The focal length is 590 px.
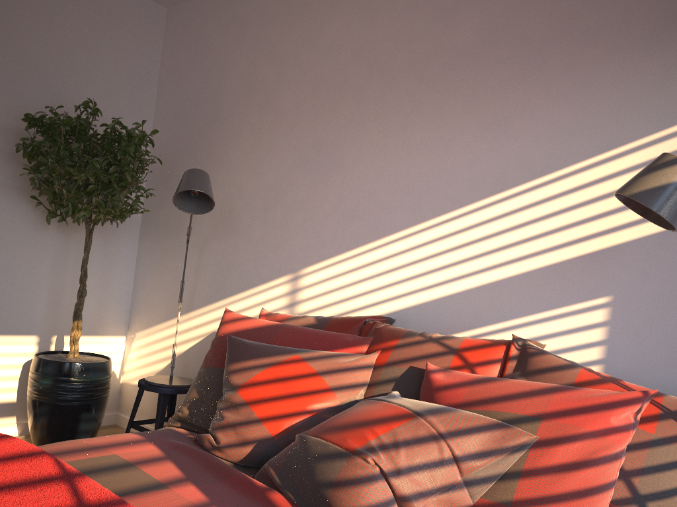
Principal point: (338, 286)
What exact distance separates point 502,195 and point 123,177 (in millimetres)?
2112

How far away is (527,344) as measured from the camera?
215 centimetres

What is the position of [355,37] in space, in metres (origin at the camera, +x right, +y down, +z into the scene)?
(0.09, -1.27, 3.01)

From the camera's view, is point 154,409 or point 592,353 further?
point 154,409

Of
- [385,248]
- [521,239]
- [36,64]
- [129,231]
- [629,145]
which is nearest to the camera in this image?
[629,145]

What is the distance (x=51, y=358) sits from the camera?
10.9 ft

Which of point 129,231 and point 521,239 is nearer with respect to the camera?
point 521,239

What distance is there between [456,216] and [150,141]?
185 centimetres

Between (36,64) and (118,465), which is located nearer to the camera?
(118,465)

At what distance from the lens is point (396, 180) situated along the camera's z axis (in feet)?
9.14

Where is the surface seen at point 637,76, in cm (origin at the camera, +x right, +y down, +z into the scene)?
(111, -77, 216)

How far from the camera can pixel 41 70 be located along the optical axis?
136 inches

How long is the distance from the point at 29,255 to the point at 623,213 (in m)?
3.20

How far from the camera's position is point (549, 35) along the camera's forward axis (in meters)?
2.38

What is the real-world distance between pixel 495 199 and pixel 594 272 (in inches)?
20.1

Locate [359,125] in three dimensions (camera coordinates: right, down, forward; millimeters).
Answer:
(108, -809, 2946)

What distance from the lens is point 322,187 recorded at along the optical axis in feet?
10.1

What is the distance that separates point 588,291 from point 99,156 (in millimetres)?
2690

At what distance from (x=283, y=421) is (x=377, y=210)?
49.2 inches

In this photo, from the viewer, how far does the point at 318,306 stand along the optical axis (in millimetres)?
3019

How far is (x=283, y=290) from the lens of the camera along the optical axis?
3.18m

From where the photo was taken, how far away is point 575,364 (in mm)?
2010

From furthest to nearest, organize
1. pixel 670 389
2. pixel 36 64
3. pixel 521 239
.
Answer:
pixel 36 64
pixel 521 239
pixel 670 389
